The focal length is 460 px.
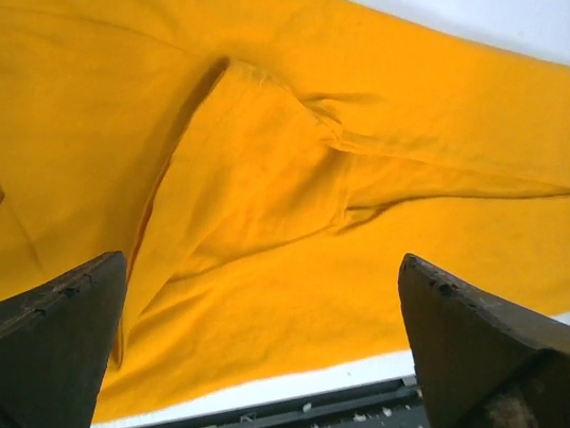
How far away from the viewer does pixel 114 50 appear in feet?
0.69

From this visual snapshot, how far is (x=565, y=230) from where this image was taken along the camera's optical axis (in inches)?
16.70

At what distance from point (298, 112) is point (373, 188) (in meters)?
0.08

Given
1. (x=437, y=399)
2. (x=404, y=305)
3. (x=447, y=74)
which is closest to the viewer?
(x=437, y=399)

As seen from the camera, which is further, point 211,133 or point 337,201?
point 337,201

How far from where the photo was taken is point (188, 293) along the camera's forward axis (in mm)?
246

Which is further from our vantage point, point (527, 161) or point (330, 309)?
point (527, 161)

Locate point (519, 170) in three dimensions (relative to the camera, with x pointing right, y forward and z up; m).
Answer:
(0.188, 0.378, 0.036)

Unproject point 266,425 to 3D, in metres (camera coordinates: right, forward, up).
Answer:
(-0.013, 0.297, -0.135)

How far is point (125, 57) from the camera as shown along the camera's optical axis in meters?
0.21

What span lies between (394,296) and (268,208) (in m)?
0.12

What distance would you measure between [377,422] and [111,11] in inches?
12.55

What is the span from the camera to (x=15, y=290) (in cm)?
20.3

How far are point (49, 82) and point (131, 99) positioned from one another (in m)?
0.04

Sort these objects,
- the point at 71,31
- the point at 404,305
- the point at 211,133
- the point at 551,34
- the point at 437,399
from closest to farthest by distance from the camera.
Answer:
the point at 437,399
the point at 404,305
the point at 71,31
the point at 211,133
the point at 551,34

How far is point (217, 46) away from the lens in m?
0.23

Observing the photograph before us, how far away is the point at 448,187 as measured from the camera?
1.124 ft

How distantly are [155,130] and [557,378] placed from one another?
198mm

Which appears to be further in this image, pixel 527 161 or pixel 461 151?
pixel 527 161

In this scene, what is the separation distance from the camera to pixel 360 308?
314 mm

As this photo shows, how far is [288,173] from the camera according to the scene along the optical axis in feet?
0.88

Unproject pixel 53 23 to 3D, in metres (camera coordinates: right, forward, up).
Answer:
(-0.103, 0.195, 0.084)

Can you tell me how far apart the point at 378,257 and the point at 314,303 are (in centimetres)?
5.6
